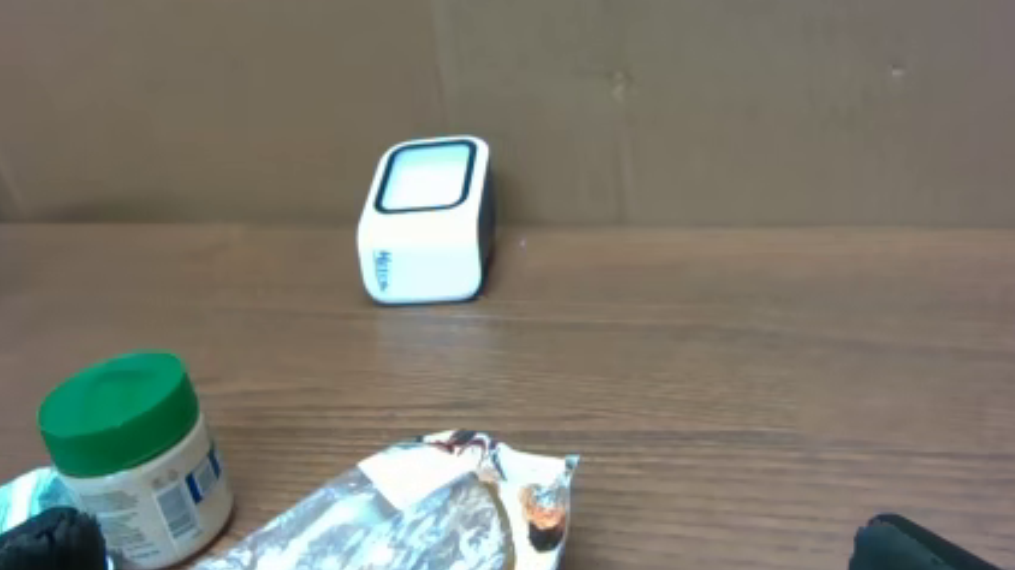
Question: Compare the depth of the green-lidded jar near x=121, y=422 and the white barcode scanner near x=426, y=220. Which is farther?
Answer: white barcode scanner

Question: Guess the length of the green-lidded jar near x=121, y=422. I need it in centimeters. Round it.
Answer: 10

